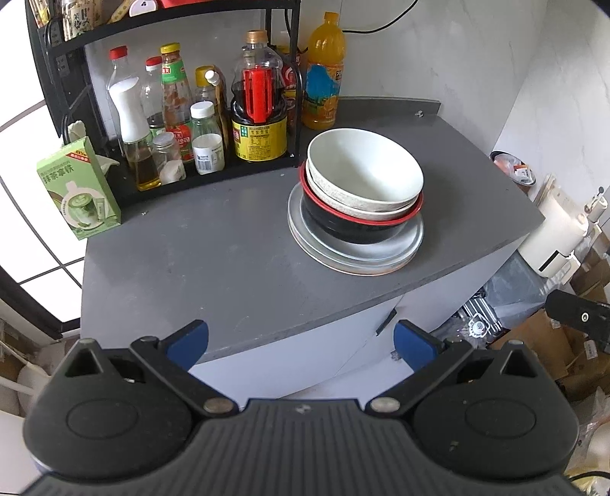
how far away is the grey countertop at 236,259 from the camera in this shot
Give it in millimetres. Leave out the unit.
386
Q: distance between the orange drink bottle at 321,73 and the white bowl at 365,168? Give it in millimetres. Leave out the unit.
278
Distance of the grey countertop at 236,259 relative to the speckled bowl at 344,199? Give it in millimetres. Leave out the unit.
171
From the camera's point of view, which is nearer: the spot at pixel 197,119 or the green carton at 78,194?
green carton at 78,194
